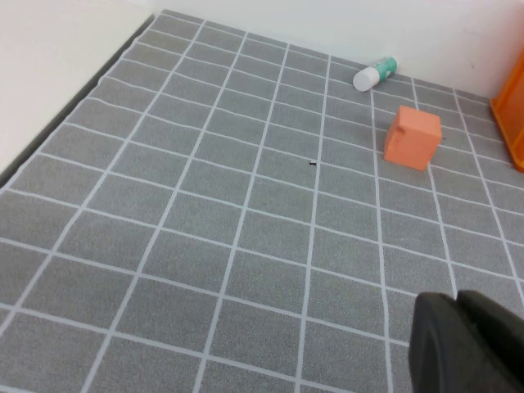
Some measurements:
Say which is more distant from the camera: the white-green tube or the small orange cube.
The white-green tube.
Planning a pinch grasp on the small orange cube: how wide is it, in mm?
~42mm.
